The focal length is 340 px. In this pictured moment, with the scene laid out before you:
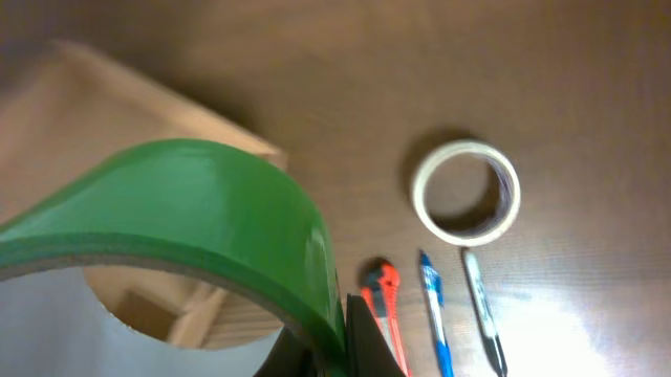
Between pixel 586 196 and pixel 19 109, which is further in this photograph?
pixel 19 109

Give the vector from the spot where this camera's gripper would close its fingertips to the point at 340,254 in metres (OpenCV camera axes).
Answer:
(0.008, 0.033, 0.246)

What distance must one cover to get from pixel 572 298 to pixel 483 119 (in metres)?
0.193

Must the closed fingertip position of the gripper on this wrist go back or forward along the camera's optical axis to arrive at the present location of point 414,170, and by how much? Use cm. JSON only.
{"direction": "forward", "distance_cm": 23.0}

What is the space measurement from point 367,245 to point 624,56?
28.5 centimetres

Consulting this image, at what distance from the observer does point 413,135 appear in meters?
0.321

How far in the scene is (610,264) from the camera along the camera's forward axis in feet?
1.038

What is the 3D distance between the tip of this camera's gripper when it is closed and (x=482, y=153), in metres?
0.252

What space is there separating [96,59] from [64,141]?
9.4cm

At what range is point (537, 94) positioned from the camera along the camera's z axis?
307 millimetres

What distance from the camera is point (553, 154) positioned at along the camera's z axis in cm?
31.1

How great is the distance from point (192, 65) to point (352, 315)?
330mm

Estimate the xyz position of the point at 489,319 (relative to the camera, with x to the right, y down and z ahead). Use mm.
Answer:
(151, 128, 325)

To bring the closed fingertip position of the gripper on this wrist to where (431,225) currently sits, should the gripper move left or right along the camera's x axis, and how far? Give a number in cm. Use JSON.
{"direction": "right", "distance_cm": 8.9}

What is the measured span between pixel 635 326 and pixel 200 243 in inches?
16.66

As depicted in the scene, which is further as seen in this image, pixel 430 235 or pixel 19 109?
pixel 19 109

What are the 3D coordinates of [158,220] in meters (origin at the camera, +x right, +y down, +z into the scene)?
(-0.033, 0.006, 0.064)

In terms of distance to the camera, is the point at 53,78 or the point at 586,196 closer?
the point at 586,196

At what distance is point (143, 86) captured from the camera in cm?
34.1

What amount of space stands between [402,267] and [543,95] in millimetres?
206

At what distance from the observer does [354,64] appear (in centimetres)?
32.0

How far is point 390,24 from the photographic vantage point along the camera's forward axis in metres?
0.313

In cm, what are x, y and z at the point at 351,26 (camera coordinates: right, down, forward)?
(1.8, -15.0, 31.7)

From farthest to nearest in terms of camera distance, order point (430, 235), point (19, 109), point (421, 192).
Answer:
point (19, 109) > point (430, 235) > point (421, 192)

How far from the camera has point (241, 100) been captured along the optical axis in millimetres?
334

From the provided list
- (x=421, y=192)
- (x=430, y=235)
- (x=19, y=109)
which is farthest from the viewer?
(x=19, y=109)

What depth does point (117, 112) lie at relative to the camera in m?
0.347
